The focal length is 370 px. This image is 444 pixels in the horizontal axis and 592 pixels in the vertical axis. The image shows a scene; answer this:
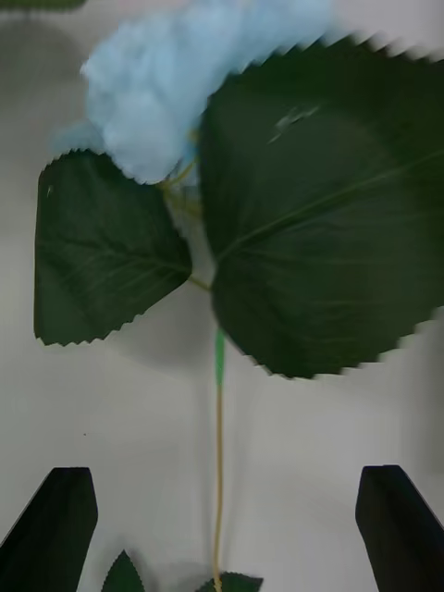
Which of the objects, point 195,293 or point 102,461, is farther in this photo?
point 102,461

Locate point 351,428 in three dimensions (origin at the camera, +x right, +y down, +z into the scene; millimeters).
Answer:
(73, 71, 195)

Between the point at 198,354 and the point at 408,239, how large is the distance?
0.135 metres

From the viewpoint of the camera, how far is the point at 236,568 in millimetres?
223

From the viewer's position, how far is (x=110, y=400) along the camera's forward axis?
22.0cm

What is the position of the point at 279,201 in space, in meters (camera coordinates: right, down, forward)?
(0.017, -0.026, 0.100)

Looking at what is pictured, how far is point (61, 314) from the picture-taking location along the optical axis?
0.156 m

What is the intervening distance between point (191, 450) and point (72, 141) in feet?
0.582

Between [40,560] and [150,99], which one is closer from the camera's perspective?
[40,560]

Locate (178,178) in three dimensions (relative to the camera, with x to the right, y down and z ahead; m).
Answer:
(-0.015, -0.046, 0.141)

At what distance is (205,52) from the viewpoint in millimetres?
112

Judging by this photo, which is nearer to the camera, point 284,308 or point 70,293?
point 284,308

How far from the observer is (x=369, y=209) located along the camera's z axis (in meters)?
0.094

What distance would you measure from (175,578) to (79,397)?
13.4 cm

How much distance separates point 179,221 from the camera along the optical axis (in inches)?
7.61

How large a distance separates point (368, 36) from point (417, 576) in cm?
20.0

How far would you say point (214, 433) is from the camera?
0.692ft

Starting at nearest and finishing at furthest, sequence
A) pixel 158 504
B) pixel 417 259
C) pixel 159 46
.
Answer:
pixel 417 259
pixel 159 46
pixel 158 504

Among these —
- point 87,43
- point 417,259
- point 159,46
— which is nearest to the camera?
point 417,259

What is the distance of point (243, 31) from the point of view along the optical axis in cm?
10.6

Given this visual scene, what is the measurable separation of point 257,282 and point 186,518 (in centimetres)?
18.5

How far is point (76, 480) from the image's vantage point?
0.292 feet

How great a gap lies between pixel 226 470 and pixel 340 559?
0.083m
